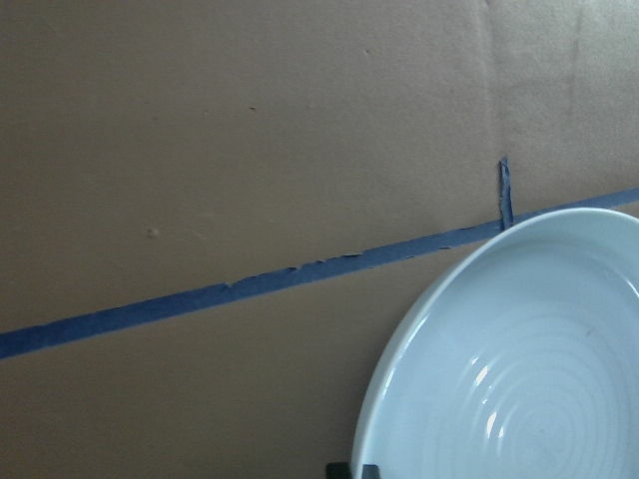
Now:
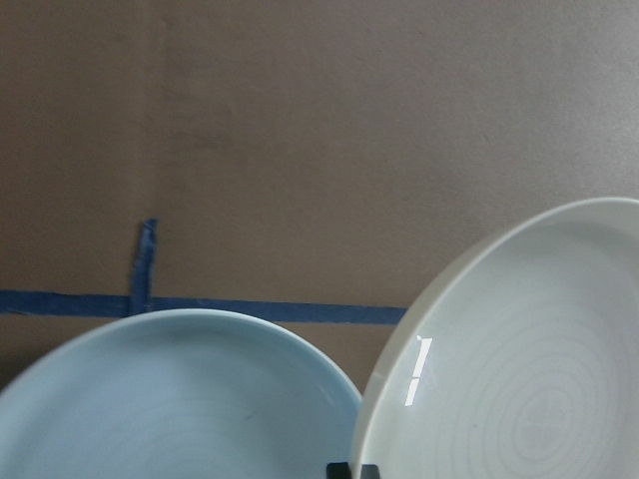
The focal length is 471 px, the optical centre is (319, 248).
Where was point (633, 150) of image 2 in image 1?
out of view
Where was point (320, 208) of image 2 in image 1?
[599, 123]
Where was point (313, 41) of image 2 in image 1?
out of view
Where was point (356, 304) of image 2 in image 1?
[629, 193]
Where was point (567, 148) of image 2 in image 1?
out of view
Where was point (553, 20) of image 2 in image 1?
out of view
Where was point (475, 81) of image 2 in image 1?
out of view
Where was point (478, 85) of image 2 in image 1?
out of view
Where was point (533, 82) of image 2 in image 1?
out of view
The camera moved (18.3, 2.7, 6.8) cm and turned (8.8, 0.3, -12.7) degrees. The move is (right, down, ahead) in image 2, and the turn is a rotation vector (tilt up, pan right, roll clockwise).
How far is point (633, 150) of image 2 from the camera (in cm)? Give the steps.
In image 1: out of view, so can't triangulate
Depth by eye ~ 32.0 cm
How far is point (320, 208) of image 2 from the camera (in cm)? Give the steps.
In image 1: (599, 123)
Lens distortion: small
With the camera's turn undone = (599, 123) rotated by (-8.8, -0.3, 12.7) degrees = (603, 260)
Disparity in x = 603 - 320 = 283 px
Pixels from centre = 603 - 319 = 284 px
Depth = (focal length * move right - pixels from centre * move ahead) / disparity = (471 * 18.3 - 284 * 6.8) / 283 = (8619.3 - 1931.2) / 283 = 6688.1 / 283 = 23.6 cm
